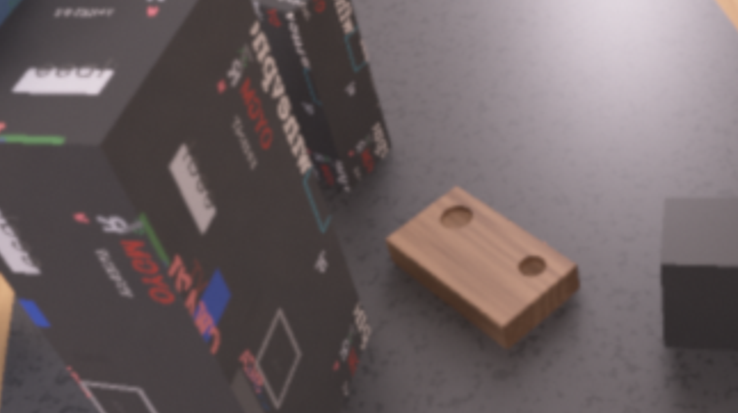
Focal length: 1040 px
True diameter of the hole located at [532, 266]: 1.0 cm
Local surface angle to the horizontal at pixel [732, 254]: 2°
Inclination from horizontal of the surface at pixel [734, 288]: 90°
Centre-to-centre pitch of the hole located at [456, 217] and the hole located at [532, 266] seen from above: 3.9 cm
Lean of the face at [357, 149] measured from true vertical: 0°
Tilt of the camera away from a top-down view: 48°
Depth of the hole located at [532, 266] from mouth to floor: 0.4 cm
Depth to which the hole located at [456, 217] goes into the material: 0.3 cm
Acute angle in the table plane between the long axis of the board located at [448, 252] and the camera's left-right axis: 52°
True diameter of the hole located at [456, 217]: 1.2 cm
